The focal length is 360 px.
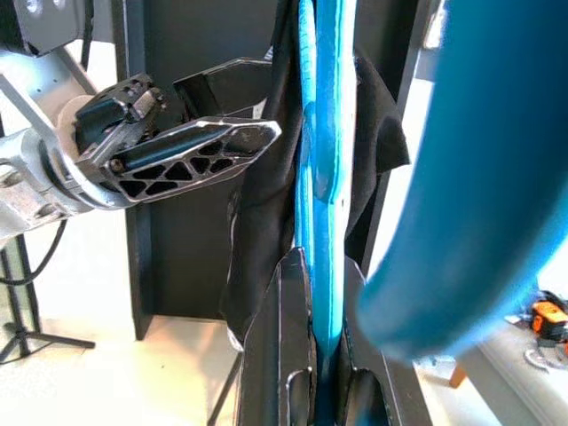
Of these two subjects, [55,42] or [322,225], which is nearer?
[322,225]

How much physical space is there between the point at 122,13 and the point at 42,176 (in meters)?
0.84

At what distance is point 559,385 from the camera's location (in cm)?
82.6

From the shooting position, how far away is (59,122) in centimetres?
16.1

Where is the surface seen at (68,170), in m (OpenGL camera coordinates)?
(-0.096, 0.016, -0.160)

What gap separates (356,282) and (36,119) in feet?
0.51

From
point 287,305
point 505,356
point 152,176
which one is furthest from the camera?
point 505,356

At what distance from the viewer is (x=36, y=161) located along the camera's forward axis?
0.18 m

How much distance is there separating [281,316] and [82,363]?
50.92 inches

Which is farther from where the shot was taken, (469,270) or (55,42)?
(55,42)

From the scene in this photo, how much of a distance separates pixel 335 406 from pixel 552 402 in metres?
1.04

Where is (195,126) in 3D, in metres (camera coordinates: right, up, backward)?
(-0.034, 0.030, -0.137)

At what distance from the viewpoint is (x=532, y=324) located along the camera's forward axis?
0.98m

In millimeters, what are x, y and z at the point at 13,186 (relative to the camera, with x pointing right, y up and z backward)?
(-142, 10, -187)

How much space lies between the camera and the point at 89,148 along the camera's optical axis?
0.16 metres

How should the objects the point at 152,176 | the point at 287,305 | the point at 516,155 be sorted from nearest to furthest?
the point at 516,155 → the point at 287,305 → the point at 152,176

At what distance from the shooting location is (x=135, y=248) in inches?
42.68

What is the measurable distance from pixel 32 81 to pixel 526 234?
0.625 feet

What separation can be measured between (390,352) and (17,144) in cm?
19.8

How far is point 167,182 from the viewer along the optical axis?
15.1 cm

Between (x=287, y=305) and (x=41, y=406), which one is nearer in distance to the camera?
(x=287, y=305)

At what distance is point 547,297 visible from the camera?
1.03m

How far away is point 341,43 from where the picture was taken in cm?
6.1
